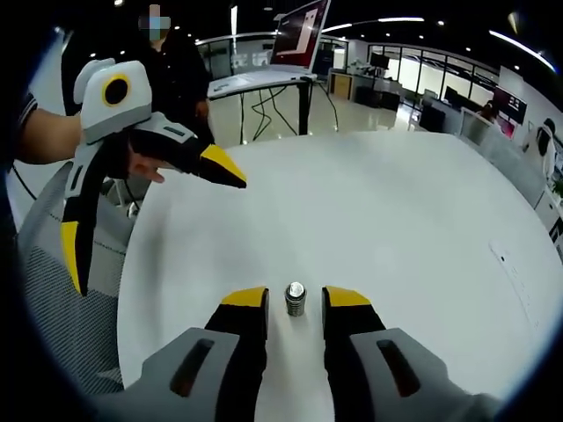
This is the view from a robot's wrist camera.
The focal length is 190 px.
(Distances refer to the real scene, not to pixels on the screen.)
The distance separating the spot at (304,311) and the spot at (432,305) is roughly 14.9 centimeters.
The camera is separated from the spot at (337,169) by 33.6 centimeters.
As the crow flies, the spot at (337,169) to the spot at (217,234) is 23.8 centimeters.
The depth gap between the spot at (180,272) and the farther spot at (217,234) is 4.4 centimeters.
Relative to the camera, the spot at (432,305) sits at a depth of 14.2 centimeters.
